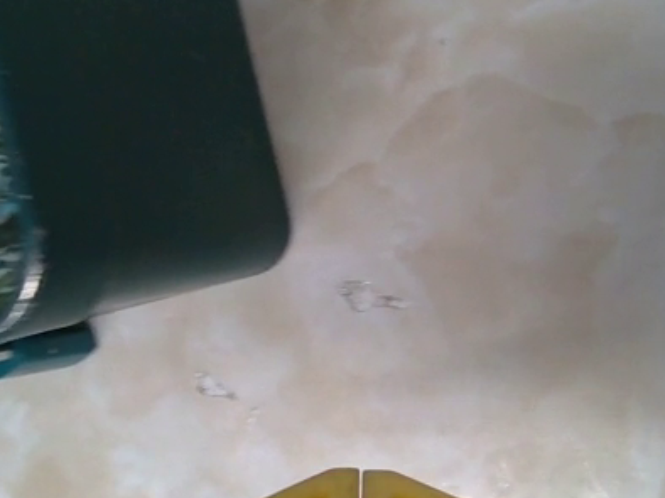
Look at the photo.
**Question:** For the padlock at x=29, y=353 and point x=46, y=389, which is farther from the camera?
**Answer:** That's point x=46, y=389.

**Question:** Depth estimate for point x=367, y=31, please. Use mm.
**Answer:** Estimated at 149 mm.

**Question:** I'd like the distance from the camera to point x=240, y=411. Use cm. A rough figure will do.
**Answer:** It's about 17 cm away.

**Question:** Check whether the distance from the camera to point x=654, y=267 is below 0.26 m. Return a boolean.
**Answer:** true

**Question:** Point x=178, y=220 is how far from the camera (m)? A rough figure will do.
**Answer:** It's 0.12 m away.

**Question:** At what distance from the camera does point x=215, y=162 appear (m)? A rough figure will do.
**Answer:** I'd say 0.14 m.

